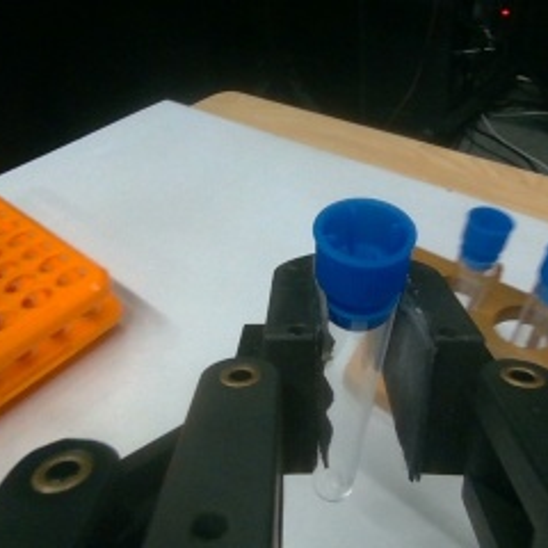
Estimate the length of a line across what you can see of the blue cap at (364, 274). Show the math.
True size ≈ 2.0 cm
Opposite edges: (364, 199), (364, 327)
Apparent size = 327 − 199 = 128 px
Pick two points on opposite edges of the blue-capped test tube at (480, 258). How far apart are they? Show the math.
True size ≈ 1.3 cm
Opposite edges: (460, 252), (497, 263)
Apparent size = √((497 − 460)² + (263 − 252)²) = 39 px
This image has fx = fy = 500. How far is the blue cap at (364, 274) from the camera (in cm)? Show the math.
Depth = focal length × true size / apparent size = 500 × 2.0 / 128 = 7.8 cm
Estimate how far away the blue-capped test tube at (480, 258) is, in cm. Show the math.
Depth = focal length × true size / apparent size = 500 × 1.3 / 39 = 16.7 cm
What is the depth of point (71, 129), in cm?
117.7
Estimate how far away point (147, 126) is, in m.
0.57
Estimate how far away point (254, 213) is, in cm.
41.7
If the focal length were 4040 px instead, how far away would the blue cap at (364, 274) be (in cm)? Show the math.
Depth = focal length × true size / apparent size = 4040 × 2.0 / 128 = 63.1 cm
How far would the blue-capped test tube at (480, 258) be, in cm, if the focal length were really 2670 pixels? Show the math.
Depth = focal length × true size / apparent size = 2670 × 1.3 / 39 = 89.0 cm
